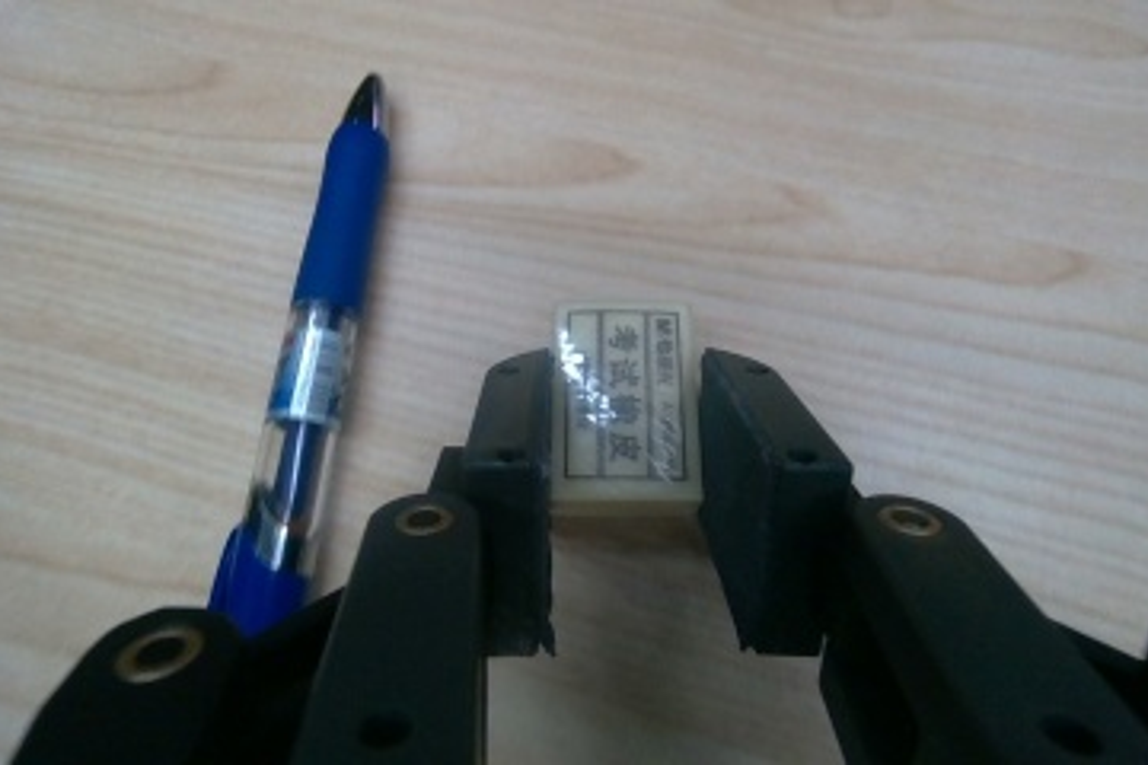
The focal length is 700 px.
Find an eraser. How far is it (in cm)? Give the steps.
Pixel: (626, 390)
Endpoints: (626, 304), (626, 514)
Size in pixels = 514 - 304 = 210 px
Physical size: about 2.9 cm
Depth = focal length * physical size / size in pixels = 700 * 2.9 / 210 = 9.7 cm
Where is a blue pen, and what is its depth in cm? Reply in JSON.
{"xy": [263, 572], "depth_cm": 9.9}
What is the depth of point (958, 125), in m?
0.137
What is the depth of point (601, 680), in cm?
10.1
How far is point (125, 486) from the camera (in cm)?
11.5
